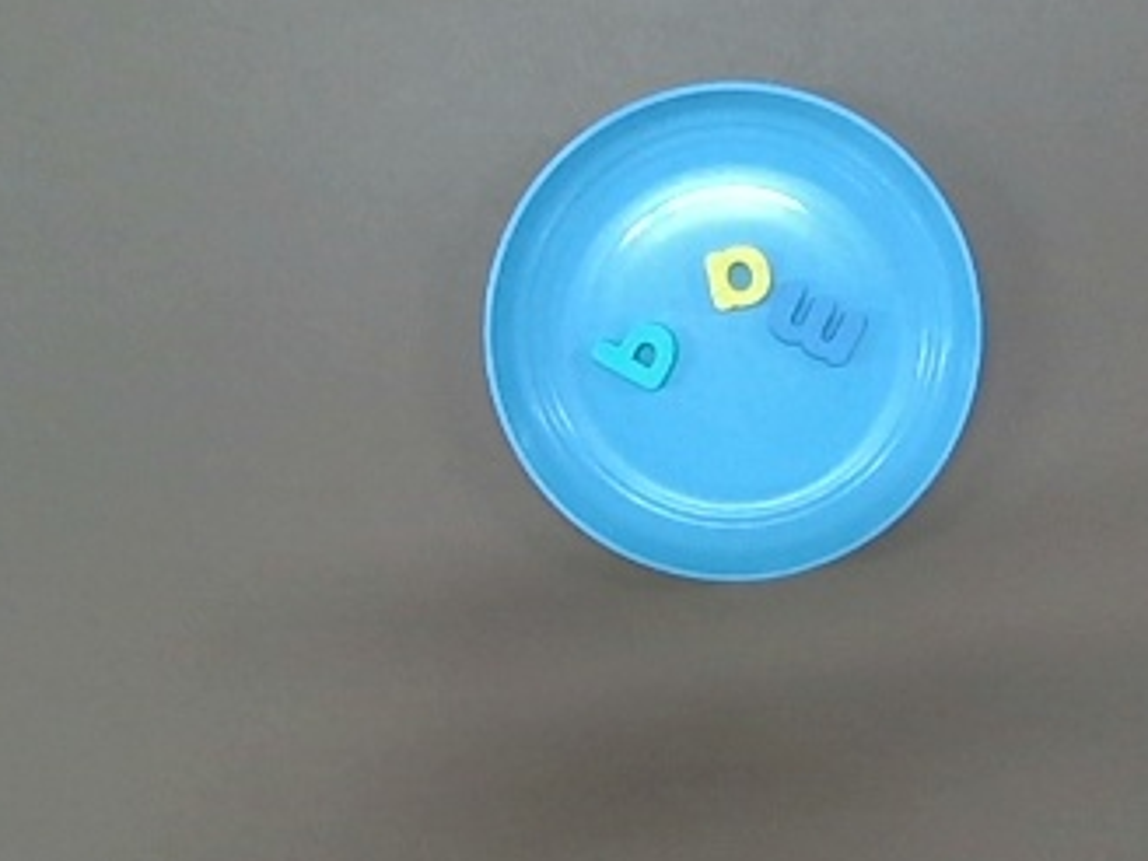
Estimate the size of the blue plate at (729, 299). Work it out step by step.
Physical span ≈ 19.6 cm
Opposite edges: (735, 85), (735, 579)
Apparent span = 579 - 85 = 494 px
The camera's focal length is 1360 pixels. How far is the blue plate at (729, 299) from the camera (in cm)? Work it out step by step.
Depth = focal length × physical span / apparent span = 1360 × 19.6 / 494 = 54.0 cm
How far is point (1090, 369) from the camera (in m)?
0.57
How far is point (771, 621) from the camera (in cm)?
58.7
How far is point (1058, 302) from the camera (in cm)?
56.2
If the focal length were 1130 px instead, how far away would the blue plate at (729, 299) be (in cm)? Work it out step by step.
Depth = focal length × physical span / apparent span = 1130 × 19.6 / 494 = 44.8 cm
